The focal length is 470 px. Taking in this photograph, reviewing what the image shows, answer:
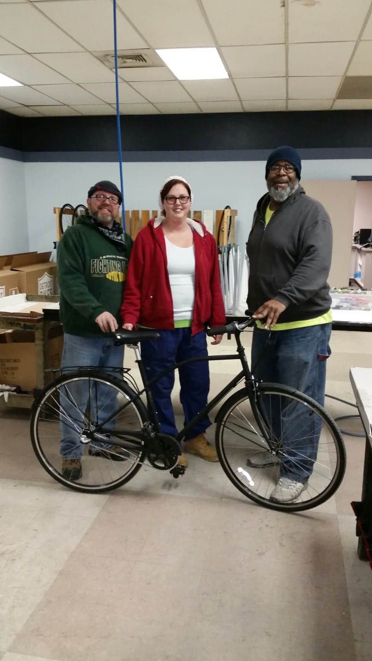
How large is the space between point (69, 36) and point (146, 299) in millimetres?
2646

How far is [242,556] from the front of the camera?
1.77m

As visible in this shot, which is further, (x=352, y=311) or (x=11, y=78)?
(x=11, y=78)

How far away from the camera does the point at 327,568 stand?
1.72m

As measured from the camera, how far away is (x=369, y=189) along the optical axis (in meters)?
9.58

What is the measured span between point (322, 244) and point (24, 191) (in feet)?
19.3

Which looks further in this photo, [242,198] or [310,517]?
[242,198]

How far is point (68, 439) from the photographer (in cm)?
228

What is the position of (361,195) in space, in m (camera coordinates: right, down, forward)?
(3.66, -2.82, 9.69)

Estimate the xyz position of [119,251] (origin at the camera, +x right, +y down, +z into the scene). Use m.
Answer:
(-0.32, -0.38, 2.22)

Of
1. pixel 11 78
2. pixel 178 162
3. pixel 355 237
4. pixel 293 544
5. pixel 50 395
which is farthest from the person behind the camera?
pixel 355 237

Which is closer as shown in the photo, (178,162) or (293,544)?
(293,544)

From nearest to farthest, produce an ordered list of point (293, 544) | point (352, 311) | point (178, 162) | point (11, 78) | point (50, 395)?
point (293, 544) < point (50, 395) < point (352, 311) < point (11, 78) < point (178, 162)

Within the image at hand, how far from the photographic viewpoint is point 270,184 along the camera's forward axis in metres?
2.00

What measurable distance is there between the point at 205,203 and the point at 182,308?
4518mm

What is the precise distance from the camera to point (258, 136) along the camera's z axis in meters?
6.04

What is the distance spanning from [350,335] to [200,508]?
3.71 m

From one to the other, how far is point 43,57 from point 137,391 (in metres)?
3.45

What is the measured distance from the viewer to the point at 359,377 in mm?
1699

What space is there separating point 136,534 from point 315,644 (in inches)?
30.7

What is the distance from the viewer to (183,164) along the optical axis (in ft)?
20.8

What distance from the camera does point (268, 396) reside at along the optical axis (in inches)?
79.6

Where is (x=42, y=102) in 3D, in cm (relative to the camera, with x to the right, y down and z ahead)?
(-172, -273, 557)
